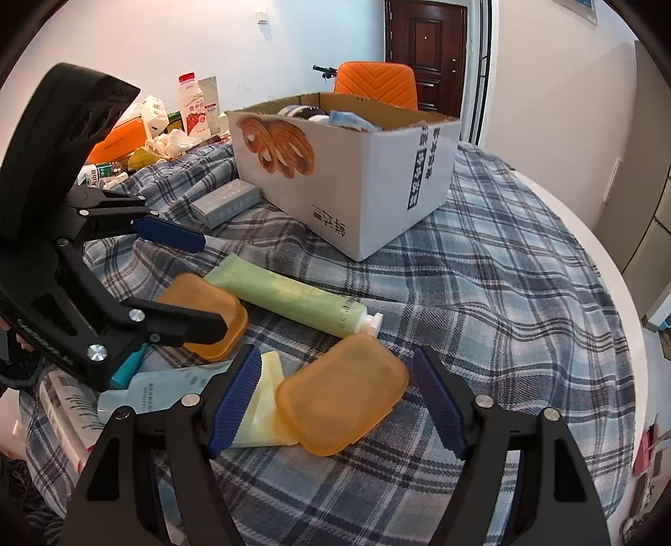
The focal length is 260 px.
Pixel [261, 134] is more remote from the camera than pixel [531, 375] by 84 millimetres.
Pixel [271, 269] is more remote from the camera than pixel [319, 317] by 44 millimetres.
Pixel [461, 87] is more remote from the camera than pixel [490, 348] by 2503 millimetres.
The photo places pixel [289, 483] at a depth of 90 millimetres.
